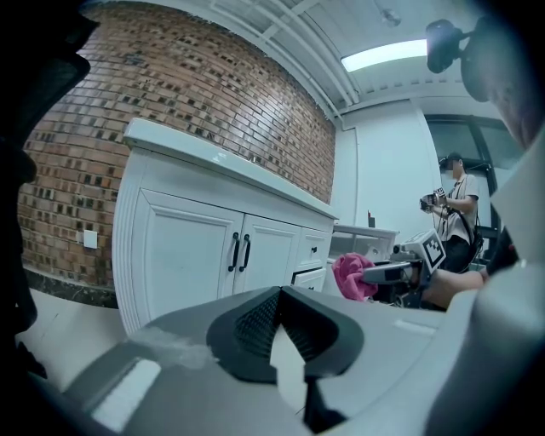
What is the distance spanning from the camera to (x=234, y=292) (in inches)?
15.13

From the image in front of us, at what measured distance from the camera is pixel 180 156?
9.61 inches

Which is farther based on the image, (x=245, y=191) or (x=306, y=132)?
(x=306, y=132)

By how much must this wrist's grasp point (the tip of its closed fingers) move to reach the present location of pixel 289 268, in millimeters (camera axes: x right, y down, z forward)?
(53, 169, 449)

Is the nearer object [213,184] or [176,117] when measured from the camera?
[213,184]

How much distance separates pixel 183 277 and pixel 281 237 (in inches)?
14.27

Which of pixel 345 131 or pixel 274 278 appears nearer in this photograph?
pixel 274 278

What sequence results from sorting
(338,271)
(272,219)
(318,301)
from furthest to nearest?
(272,219), (338,271), (318,301)

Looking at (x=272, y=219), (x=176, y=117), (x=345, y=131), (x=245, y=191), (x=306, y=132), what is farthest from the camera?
(x=345, y=131)

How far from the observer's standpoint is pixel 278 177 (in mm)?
421

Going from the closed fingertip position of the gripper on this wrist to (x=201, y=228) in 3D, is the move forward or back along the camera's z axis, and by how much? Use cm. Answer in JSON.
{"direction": "forward", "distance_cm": 20.6}

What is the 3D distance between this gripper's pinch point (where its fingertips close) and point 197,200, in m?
0.302

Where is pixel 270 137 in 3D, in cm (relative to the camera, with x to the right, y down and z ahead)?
(-4.6, -71.6, 100.7)

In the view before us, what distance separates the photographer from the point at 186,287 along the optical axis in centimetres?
28.8

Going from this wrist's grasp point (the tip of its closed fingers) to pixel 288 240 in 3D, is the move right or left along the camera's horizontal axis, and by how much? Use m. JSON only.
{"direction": "right", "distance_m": 0.045}

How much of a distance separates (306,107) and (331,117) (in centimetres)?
81.0

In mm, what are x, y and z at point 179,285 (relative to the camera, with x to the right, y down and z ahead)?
(-260, 178, 277)

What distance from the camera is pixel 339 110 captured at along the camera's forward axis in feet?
5.668

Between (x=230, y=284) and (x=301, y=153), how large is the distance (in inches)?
53.88

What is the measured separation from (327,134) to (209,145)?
204.1cm

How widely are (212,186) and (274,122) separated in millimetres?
1073

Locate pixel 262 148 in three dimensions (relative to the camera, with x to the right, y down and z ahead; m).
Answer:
(-0.106, -0.583, 0.971)

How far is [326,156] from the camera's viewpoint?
65.72 inches

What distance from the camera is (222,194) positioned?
0.344m

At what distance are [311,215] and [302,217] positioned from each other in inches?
2.79

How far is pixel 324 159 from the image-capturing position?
1.644 metres

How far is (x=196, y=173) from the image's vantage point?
0.290m
